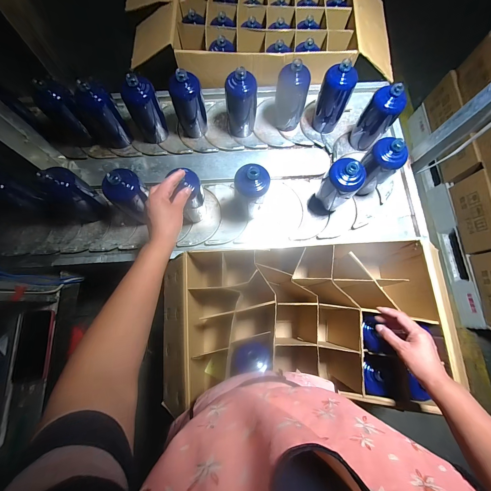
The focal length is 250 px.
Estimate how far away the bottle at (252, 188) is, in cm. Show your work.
Edges: (250, 163), (250, 219)
Actual span ≈ 13.9 cm
Apparent span = 219 - 163 = 56 px
Distance = focal length × actual span / apparent span = 250 × 13.9 / 56 = 62.1 cm
